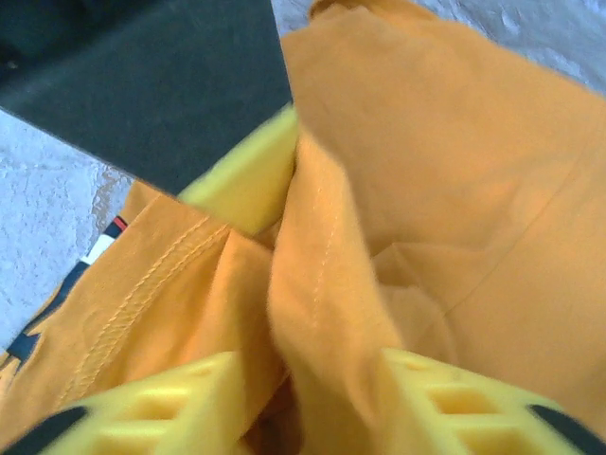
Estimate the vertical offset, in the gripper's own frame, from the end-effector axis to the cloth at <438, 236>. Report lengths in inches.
down 1.2 inches
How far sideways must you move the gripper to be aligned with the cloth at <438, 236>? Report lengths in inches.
right 3.3 inches
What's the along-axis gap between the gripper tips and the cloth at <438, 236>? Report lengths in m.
around 0.135 meters
